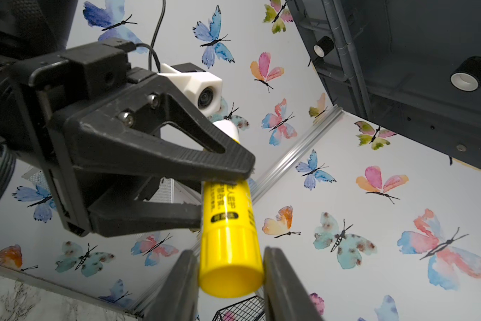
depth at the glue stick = 0.077 m
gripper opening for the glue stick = 0.021 m
